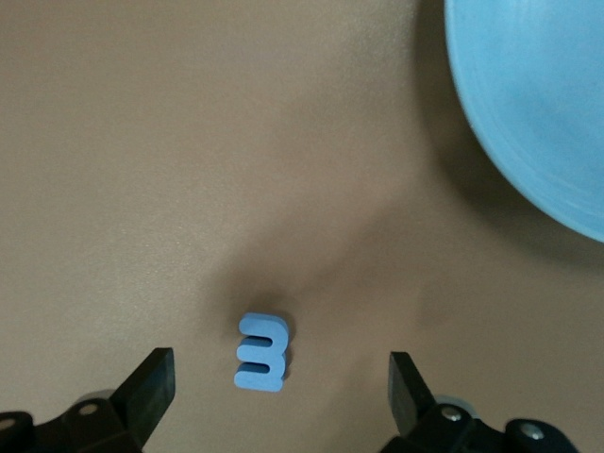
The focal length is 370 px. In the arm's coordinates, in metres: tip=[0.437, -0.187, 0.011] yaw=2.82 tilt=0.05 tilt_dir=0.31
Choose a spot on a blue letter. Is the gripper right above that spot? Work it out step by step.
Blue letter: at (260, 352)
Spot straight below the gripper: (284, 357)
Error right in the picture ≈ -0.011 m
Error up in the picture ≈ 0.003 m
Picture right, in the arm's axes = (cos(yaw), sin(yaw)) = (cos(2.82), sin(2.82)) = (-0.949, 0.316)
Picture up, in the arm's axes = (-sin(yaw), cos(yaw)) = (-0.316, -0.949)
Move = error right × picture right + error up × picture up = -0.011 × (-0.949, 0.316) + 0.003 × (-0.316, -0.949) = (0.009, -0.006) m
Target = tip + move = (0.437, -0.187) + (0.009, -0.006) = (0.446, -0.193) m
Length of the move = √(0.009² + (-0.006)²) = 0.011 m
Lined up (within 0.02 m)? 0.011 < 0.02, so yes
